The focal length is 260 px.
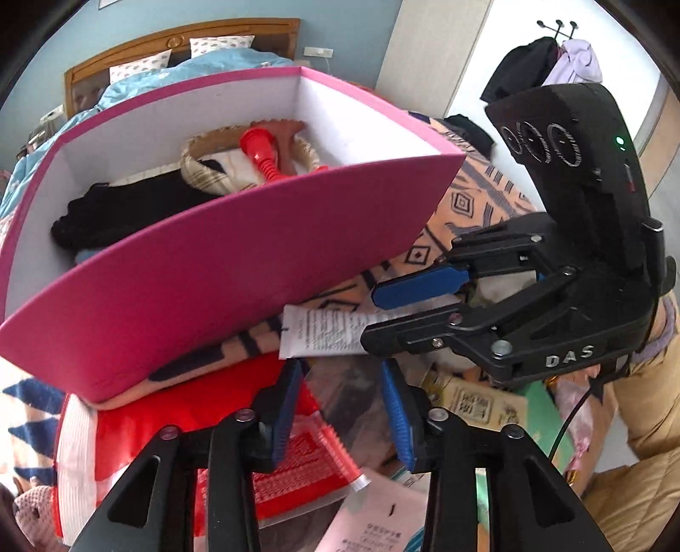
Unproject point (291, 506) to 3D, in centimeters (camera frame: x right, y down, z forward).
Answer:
(-2.0, 8.2, 7.8)

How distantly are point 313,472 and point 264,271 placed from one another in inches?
3.75

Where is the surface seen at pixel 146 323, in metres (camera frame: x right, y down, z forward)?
(-0.087, 0.011, 0.093)

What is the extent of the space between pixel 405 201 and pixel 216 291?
122 mm

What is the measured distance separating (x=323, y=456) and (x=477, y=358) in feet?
0.244

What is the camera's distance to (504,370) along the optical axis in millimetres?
72

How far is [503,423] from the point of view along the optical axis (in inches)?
4.48

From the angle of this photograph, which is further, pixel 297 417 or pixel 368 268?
pixel 368 268

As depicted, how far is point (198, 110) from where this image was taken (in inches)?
7.77

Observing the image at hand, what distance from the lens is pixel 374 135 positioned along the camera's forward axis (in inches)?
7.99

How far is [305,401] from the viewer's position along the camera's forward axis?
4.68 inches

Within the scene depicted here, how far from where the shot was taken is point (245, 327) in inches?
6.28

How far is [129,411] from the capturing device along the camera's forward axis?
10.8 cm

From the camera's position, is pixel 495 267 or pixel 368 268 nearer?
pixel 495 267

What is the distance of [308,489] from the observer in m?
0.085

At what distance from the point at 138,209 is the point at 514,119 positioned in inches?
10.56

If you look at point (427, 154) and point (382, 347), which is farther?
point (427, 154)

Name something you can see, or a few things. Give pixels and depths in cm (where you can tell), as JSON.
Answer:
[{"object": "orange blanket", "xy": [468, 204], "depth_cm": 30.6}, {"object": "shiny red packet", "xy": [179, 408], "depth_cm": 11.4}, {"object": "pink box", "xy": [221, 272], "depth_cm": 10.3}, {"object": "black knitted cloth", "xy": [123, 208]}]
